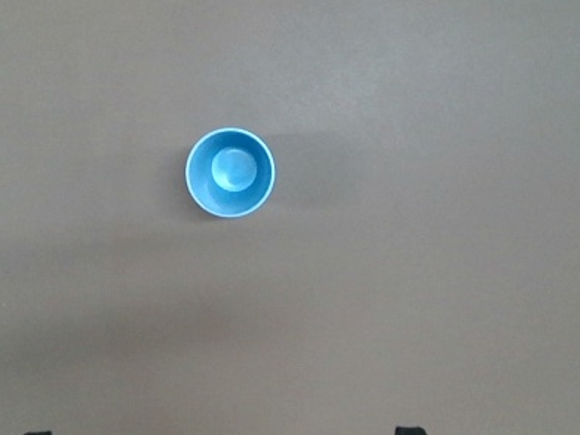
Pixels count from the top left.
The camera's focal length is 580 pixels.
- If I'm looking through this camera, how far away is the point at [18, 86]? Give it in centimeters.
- about 58.4 centimetres
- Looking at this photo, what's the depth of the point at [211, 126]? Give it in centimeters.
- about 59.8 centimetres
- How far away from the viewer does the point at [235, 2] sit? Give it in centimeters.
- about 58.4 centimetres
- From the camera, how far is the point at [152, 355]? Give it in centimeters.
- about 62.3 centimetres
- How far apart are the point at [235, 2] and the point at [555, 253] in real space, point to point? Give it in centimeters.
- about 43.0 centimetres
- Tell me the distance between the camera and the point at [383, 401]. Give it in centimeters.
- about 64.1 centimetres
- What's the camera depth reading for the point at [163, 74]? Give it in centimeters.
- about 59.0 centimetres
